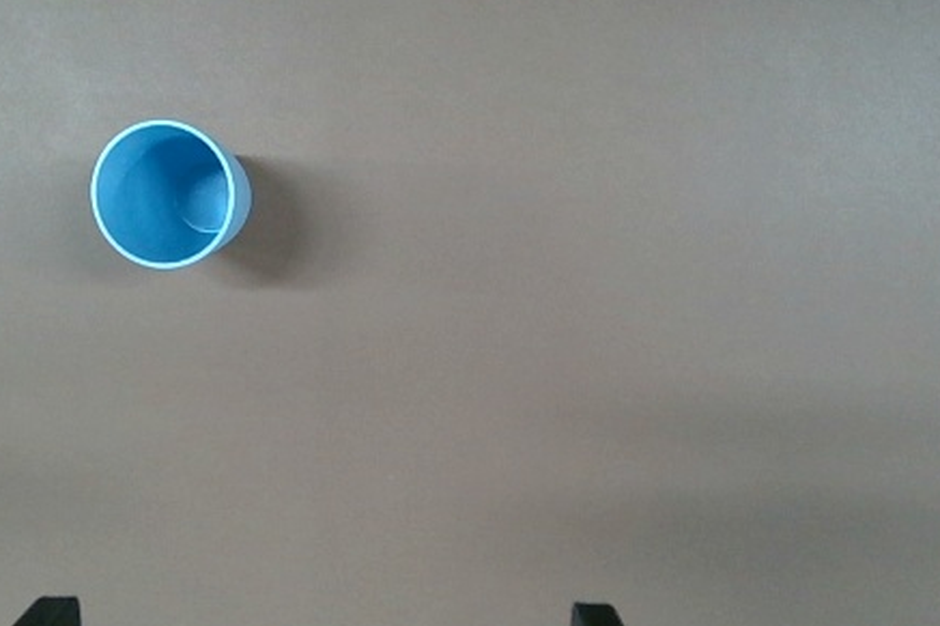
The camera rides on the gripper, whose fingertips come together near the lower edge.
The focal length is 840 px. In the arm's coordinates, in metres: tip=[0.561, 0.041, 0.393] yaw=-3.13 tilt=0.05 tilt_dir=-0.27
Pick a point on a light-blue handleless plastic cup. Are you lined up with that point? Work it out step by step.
Light-blue handleless plastic cup: pixel (171, 194)
Where the gripper would land: (395, 346)
Offset right in the image ≈ -0.144 m
Offset up in the image ≈ 0.103 m
Image right, in the arm's axes = (cos(yaw), sin(yaw)) = (cos(-3.13), sin(-3.13)) = (-1.000, -0.012)
Image up, in the arm's axes = (-sin(yaw), cos(yaw)) = (0.012, -1.000)
Move = offset right · image right + offset up · image up = -0.144 · (-1.000, -0.012) + 0.103 · (0.012, -1.000) = (0.145, -0.101) m
Goal = tip + move = (0.561, 0.041) + (0.145, -0.101) = (0.706, -0.060) m
Length of the move = √(0.145² + (-0.101)²) = 0.177 m
Lined up (within 0.02 m)? 0.177 ≥ 0.02, so no
